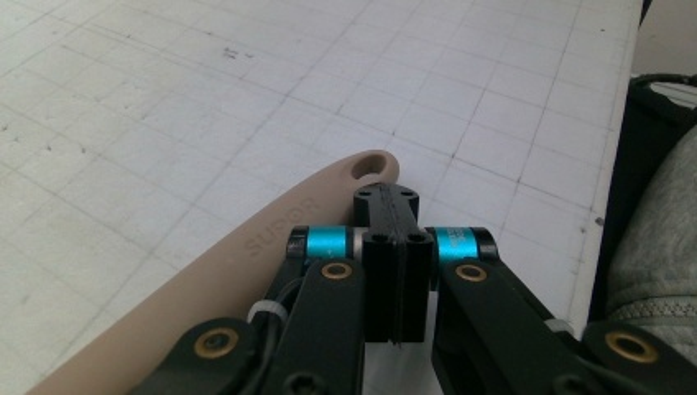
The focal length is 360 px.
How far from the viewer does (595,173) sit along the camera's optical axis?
124 mm

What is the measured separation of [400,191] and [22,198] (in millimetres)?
134

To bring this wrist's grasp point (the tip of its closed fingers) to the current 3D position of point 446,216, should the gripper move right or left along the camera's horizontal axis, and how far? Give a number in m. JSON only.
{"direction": "right", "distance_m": 0.022}

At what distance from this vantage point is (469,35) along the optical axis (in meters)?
0.168

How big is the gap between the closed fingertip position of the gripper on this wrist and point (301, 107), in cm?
6.2

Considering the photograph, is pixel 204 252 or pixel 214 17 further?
pixel 214 17

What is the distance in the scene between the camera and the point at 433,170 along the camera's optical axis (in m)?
0.127

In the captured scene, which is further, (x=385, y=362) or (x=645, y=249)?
(x=645, y=249)

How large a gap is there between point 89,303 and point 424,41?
0.544 ft

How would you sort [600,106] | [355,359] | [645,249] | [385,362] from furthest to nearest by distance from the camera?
[645,249], [600,106], [385,362], [355,359]

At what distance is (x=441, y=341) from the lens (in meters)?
0.073

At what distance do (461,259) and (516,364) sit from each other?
1.05 inches

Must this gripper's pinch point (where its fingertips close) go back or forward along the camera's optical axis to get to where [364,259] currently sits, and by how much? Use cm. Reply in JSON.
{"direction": "back", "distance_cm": 3.7}

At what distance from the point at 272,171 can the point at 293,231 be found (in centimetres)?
5.0

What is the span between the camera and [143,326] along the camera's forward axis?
0.081 m

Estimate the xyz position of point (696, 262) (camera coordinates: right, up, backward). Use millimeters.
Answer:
(148, -28, -150)

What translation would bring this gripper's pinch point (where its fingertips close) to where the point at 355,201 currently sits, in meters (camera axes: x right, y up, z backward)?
(-0.008, 0.005, 0.017)

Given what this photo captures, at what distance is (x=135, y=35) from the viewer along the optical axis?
0.176 meters

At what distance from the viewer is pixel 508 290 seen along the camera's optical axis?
6.4 centimetres

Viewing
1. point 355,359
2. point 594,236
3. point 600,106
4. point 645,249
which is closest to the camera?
point 355,359

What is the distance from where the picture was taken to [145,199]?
0.408 ft

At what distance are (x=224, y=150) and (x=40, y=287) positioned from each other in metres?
0.071

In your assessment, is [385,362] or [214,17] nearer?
[385,362]

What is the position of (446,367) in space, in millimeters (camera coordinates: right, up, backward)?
(20, -35, -71)

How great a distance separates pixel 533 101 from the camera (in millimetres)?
144

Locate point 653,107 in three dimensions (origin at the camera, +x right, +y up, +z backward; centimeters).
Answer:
(20.8, 6.0, -23.9)

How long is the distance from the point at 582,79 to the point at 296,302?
155 mm
